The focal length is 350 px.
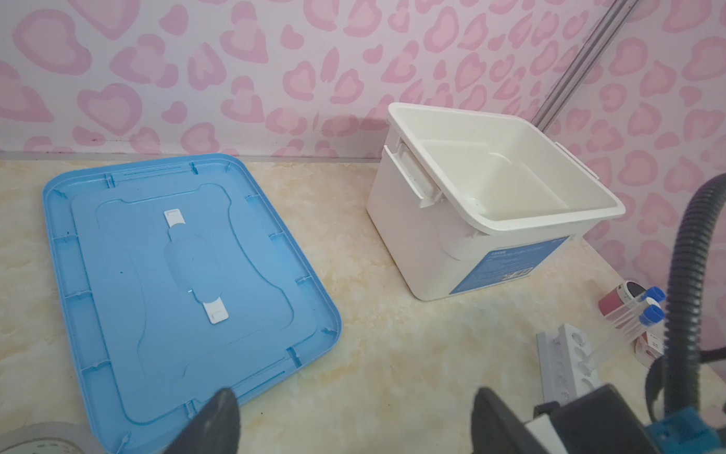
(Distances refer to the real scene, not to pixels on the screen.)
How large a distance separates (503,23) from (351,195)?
0.424m

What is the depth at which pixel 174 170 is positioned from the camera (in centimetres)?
49.1

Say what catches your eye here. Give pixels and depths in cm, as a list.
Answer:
- white holed rack (569, 365): 45.8 cm
- blue lid (189, 274): 39.7 cm

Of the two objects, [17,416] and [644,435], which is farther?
[17,416]

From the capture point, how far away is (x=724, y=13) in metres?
0.618

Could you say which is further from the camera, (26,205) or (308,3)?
(308,3)

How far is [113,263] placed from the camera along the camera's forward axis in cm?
37.4

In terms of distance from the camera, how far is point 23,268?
0.343 meters

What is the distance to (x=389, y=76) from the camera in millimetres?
622

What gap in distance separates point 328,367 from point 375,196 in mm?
255

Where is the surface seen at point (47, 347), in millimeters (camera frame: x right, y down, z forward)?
(-284, 100, 310)

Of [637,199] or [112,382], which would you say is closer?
[112,382]

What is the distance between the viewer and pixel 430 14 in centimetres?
57.4

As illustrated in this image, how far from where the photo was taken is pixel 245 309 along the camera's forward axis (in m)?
0.395

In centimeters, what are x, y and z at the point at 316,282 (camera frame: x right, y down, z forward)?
(-6.0, 6.5, 44.5)

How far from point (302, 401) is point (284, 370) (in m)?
0.033

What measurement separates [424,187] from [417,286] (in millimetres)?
135

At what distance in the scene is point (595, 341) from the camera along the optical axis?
475 mm
